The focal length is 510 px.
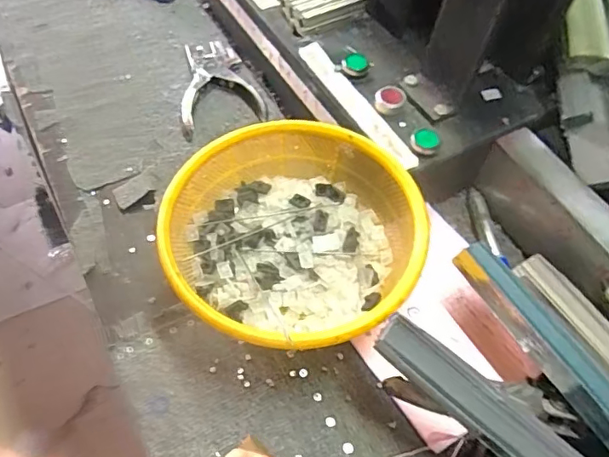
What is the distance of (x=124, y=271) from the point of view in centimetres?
50.5

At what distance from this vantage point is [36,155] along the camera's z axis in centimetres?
58.0

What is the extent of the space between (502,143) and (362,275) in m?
0.194

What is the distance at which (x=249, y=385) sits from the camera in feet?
1.470

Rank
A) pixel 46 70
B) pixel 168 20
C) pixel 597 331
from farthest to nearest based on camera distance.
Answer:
pixel 168 20 → pixel 46 70 → pixel 597 331

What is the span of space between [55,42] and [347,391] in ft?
1.932

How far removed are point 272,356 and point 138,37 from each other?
1.583 feet

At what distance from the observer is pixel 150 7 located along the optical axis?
0.735 meters

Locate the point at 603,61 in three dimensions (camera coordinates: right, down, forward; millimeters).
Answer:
(267, -148, 510)

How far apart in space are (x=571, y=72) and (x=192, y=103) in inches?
15.72

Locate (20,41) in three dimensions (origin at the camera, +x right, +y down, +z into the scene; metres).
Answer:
(-0.380, -0.249, 0.670)

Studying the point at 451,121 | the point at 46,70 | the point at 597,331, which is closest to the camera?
the point at 597,331

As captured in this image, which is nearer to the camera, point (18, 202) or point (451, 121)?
point (451, 121)

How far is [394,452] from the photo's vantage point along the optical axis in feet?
1.416

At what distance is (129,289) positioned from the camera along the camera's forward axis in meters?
0.492

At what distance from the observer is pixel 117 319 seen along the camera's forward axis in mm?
477

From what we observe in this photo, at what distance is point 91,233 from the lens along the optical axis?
525mm

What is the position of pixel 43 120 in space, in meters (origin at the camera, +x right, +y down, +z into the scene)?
(-0.315, -0.130, 0.600)

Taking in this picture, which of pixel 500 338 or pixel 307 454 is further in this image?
pixel 500 338

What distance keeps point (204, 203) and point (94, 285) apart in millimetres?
138

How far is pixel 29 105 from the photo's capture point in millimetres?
612

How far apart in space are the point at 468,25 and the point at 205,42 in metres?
0.354

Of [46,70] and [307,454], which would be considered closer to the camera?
[307,454]
